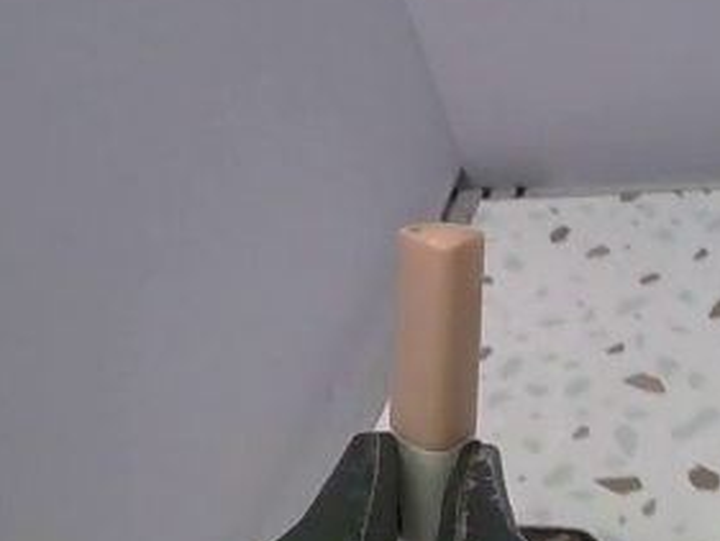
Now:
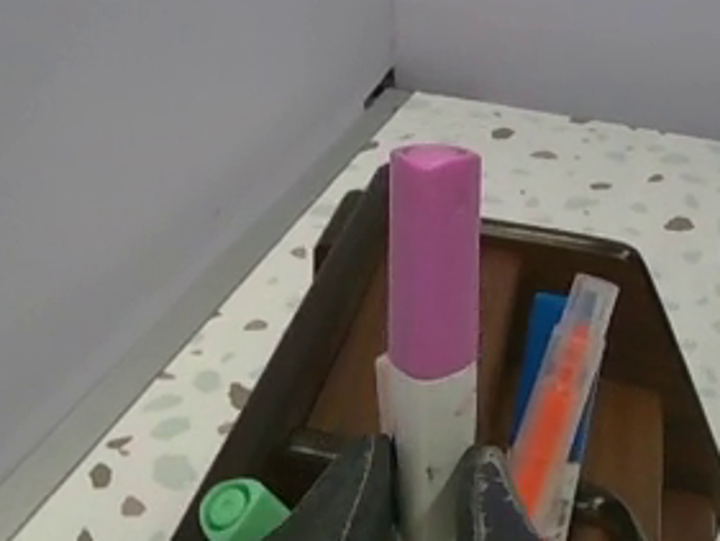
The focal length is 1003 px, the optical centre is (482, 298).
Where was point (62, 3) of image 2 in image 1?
[148, 344]
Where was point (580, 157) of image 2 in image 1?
[630, 245]
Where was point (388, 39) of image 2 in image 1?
[448, 144]
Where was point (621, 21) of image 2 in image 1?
[648, 89]
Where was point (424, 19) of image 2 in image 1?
[474, 124]
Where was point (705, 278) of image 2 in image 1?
out of view
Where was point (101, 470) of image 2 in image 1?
out of view
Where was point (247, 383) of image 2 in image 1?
out of view
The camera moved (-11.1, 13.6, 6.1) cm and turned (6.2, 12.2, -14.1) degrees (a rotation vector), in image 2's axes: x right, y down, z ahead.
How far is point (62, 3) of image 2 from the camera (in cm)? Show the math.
Same point in image 1: (148, 344)
Lens distortion: small
With the camera's turn undone = (148, 344) rotated by (-6.2, -12.2, 14.1) degrees = (-128, 343)
Shift in y = 343 - 3 = 340 px
Pixels from centre = 343 - 298 = 45 px
Depth = (focal length · move down - pixels from centre · move ahead) / shift = (1003 · 13.6 - 45 · 6.1) / 340 = (13640.8 - 274.5) / 340 = 13366.3 / 340 = 39.3 cm
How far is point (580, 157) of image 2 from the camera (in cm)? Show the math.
Same point in image 1: (630, 245)
Lens distortion: small
With the camera's turn undone = (630, 245) rotated by (-6.2, -12.2, 14.1) degrees = (412, 364)
Shift in y = 364 - 157 = 207 px
Pixels from centre = 364 - 298 = 66 px
Depth = (focal length · move down - pixels from centre · move ahead) / shift = (1003 · 13.6 - 66 · 6.1) / 207 = (13640.8 - 402.6) / 207 = 13238.2 / 207 = 64.0 cm
